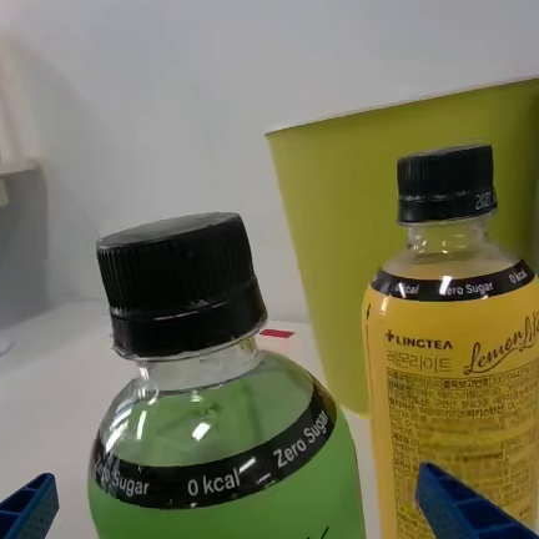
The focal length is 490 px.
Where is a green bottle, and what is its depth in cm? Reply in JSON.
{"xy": [233, 527], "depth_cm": 8.8}
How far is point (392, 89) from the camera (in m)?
0.444
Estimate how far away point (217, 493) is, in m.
0.089
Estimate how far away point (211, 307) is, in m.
0.091
